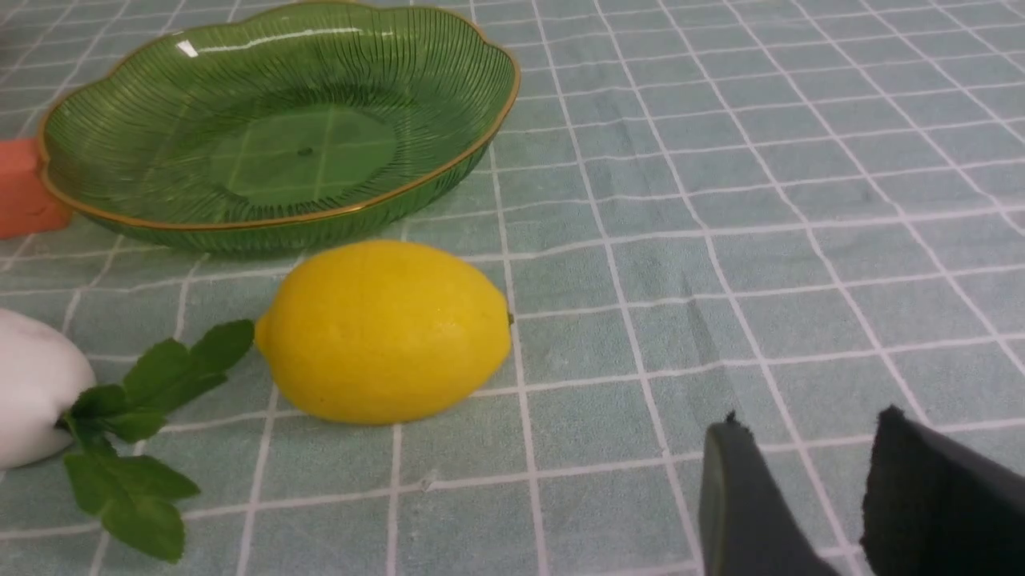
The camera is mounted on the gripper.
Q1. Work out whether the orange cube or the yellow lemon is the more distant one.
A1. orange cube

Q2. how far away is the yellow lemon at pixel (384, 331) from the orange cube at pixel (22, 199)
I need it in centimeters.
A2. 25.0

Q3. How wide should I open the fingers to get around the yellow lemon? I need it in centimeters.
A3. 8.8

